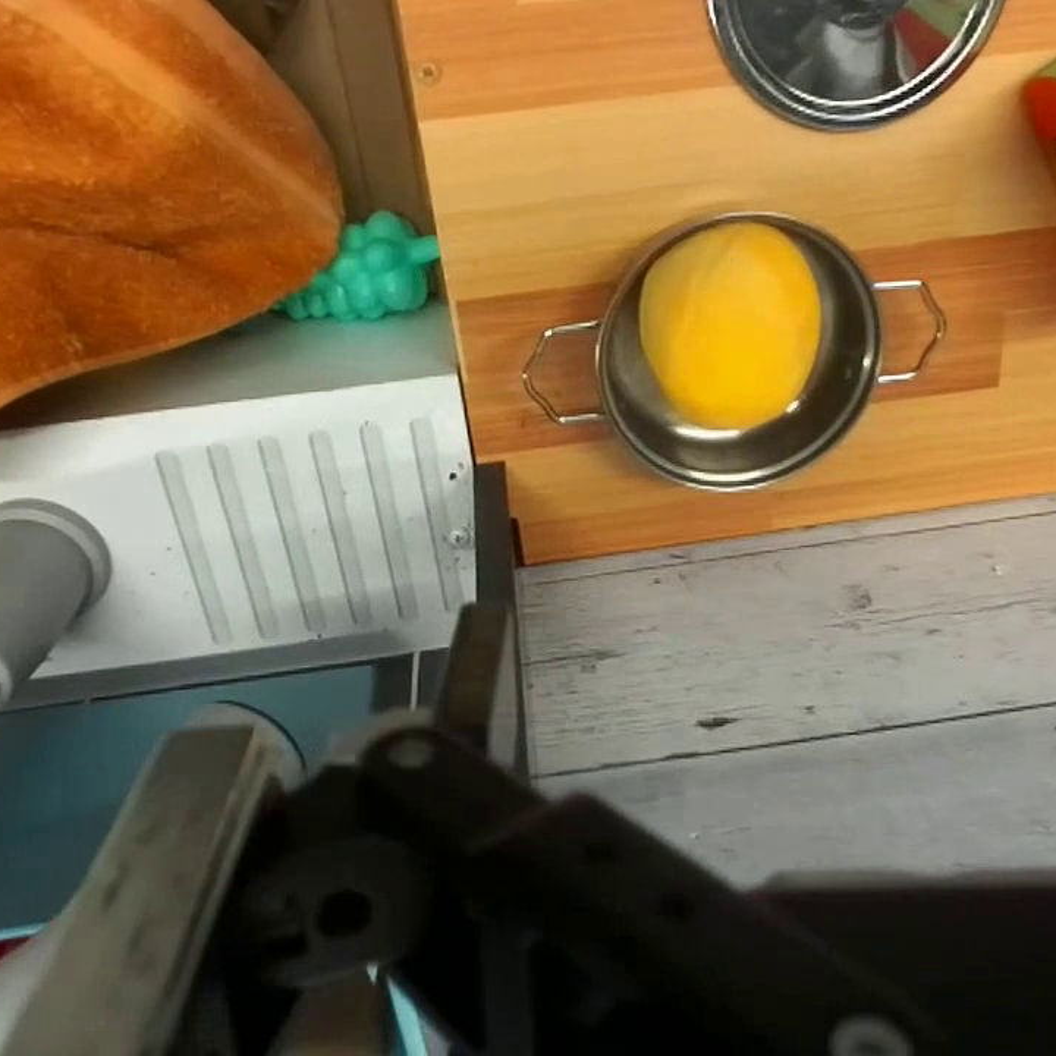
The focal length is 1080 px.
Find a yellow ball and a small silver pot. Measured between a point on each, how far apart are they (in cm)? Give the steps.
Yellow ball: at (731, 288), depth ≈ 34.0 cm
Small silver pot: at (717, 459), depth ≈ 38.4 cm
Offset in the image plane ≈ 5.1 cm
Depth offset = 38.4 - 34.0 = 4.4 cm
Distance = √(offset in the image plane² + depth offset²) = √(5.1² + 4.4²) = 6.7 cm
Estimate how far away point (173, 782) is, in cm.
10.5
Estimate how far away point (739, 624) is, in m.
0.38
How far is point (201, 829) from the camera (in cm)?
9.7
